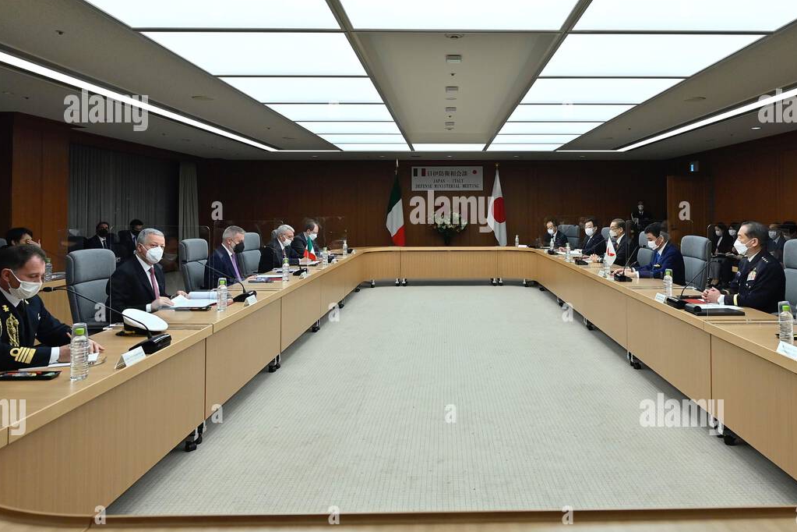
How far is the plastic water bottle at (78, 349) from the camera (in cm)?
222.9
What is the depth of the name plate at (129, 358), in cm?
245.9
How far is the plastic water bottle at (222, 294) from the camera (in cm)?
391.0
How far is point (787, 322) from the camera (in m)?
2.766
